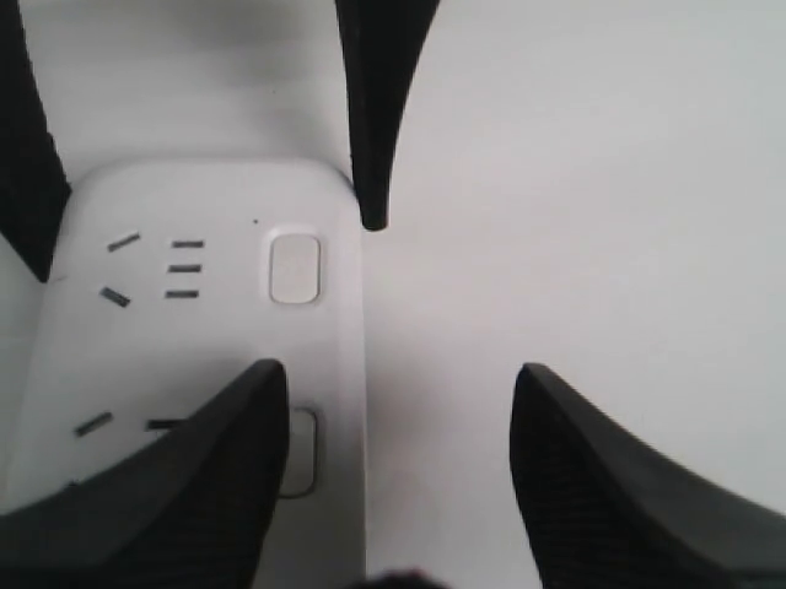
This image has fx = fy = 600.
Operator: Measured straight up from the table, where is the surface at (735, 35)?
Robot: Its height is 0.0 cm.
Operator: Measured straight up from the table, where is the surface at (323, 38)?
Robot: It's 0.0 cm up.
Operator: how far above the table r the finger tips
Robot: The tips are 3.6 cm up.
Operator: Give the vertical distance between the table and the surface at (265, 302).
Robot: It's 2.8 cm up.
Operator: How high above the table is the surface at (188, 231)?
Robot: Its height is 2.9 cm.
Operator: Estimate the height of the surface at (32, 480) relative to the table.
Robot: Its height is 2.9 cm.
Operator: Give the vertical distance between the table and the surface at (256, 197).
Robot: It's 2.8 cm up.
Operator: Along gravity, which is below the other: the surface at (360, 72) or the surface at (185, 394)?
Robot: It's the surface at (185, 394).
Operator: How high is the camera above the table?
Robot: The camera is at 15.9 cm.
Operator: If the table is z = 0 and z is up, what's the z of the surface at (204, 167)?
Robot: Its height is 2.8 cm.
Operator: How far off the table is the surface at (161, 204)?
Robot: It's 2.9 cm up.
